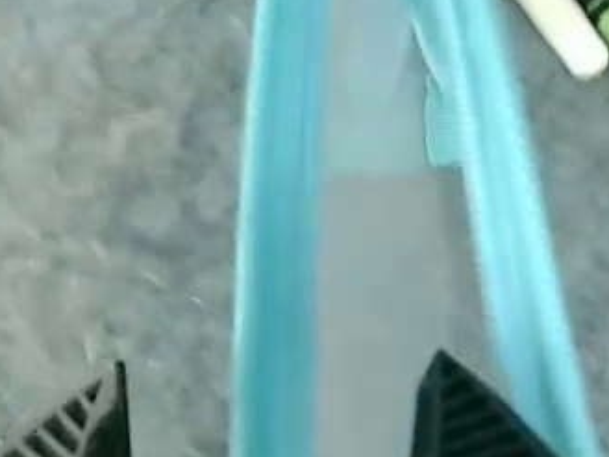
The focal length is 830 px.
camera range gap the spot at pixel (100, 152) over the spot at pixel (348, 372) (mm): 36
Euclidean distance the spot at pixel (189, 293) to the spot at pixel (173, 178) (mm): 35
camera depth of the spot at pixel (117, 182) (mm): 247
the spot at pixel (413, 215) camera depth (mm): 223
